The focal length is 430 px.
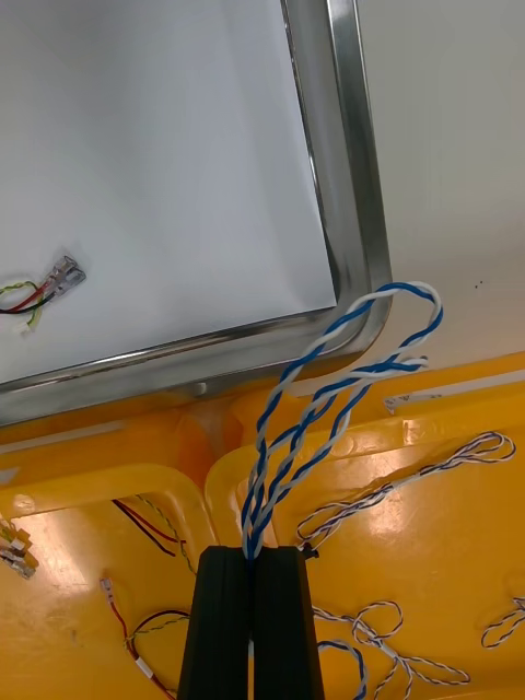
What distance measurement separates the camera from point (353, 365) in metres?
0.249

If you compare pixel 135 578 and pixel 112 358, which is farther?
pixel 135 578

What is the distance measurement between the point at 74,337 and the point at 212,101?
13.7 cm

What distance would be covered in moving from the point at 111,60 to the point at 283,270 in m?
0.122

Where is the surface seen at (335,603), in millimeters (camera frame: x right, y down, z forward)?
(60, 185, 312)

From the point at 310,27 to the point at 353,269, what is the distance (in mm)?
102

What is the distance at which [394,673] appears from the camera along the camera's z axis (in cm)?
34.2

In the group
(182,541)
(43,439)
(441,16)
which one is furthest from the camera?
(182,541)

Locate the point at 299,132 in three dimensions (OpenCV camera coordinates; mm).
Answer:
(21, -101, 200)

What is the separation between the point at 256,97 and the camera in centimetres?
19.4

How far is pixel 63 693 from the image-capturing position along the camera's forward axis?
34.2 centimetres

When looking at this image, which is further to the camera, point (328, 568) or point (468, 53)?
point (328, 568)

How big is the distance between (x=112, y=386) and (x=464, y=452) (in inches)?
8.31

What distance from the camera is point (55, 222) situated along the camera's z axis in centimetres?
21.1

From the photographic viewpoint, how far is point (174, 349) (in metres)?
0.234

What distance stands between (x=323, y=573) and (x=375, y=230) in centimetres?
23.9

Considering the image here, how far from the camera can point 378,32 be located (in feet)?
0.618

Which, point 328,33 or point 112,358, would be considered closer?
point 328,33

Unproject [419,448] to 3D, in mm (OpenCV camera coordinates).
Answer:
(102, 61, 265)

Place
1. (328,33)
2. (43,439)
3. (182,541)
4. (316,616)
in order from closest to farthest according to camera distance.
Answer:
(328,33)
(43,439)
(182,541)
(316,616)

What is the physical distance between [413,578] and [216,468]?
20.6 cm

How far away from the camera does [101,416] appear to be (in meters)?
0.220

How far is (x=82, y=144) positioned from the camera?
199mm
